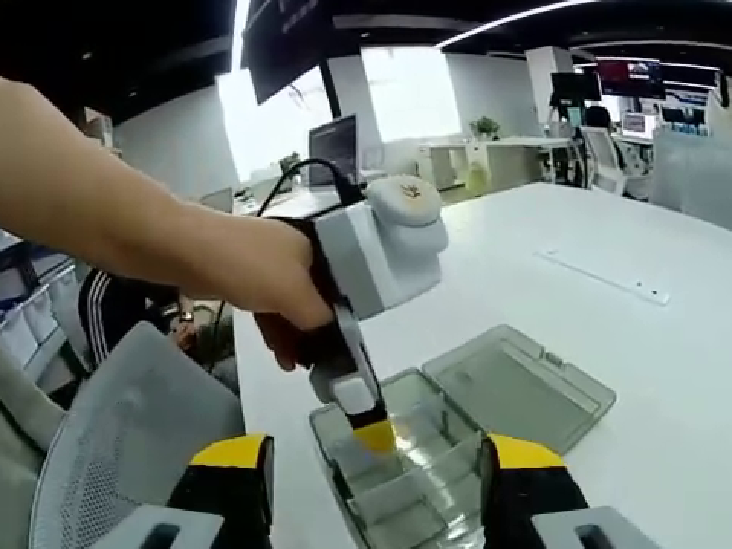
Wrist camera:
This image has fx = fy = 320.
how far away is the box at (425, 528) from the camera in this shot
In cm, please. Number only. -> 18.9
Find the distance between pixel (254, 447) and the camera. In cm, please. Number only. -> 9.0
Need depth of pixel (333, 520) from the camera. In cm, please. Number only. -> 21.0
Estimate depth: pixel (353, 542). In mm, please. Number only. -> 189
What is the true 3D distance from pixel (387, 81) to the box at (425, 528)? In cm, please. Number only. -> 514.1
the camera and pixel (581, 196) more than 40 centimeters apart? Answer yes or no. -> yes
